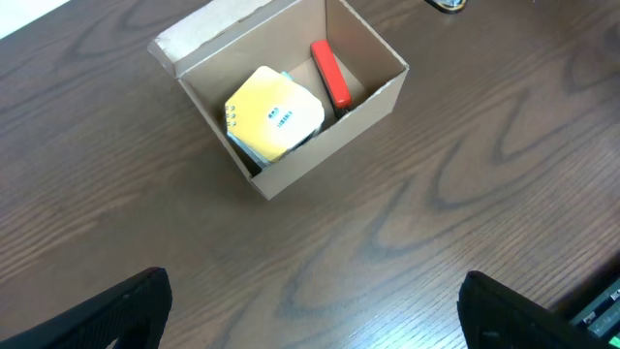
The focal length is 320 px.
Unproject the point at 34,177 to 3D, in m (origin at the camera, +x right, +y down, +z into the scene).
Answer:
(-0.362, 0.004, 0.404)

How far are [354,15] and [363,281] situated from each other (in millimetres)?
283

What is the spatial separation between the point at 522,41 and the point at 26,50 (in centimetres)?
70.8

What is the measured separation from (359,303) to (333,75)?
267 mm

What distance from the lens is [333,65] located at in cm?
38.8

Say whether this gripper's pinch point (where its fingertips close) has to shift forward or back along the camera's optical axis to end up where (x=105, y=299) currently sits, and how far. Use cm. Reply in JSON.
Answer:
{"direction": "back", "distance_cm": 2.4}

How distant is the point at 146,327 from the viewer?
0.086 m

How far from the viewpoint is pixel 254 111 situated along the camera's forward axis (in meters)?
0.308

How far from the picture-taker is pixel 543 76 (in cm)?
40.6

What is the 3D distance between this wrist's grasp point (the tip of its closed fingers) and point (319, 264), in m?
0.271

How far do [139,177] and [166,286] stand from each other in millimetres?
345

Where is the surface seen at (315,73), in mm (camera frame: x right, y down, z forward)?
(4, -137, 424)

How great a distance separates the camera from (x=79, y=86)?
43.9 centimetres

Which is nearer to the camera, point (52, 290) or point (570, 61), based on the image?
point (52, 290)

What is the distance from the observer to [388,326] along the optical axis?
336 millimetres

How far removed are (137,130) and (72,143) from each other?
0.089 meters

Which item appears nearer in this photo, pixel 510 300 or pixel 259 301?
pixel 510 300

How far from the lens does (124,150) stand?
408mm

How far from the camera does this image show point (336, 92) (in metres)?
0.379

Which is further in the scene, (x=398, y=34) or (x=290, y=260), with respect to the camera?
(x=398, y=34)

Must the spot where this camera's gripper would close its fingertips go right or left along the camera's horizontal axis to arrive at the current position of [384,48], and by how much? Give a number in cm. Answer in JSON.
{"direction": "right", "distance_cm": 7.3}

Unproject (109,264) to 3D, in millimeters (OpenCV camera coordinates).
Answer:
(-240, 106, 369)

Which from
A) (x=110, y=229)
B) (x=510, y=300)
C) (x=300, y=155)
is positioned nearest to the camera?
(x=510, y=300)

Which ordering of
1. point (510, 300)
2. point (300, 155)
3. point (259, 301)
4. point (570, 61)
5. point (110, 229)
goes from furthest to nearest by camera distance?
point (570, 61)
point (110, 229)
point (259, 301)
point (300, 155)
point (510, 300)

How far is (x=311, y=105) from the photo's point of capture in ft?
0.981

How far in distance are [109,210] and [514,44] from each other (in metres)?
0.570

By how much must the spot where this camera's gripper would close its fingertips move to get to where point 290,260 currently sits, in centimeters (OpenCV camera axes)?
(-2.5, 6.4, 26.5)
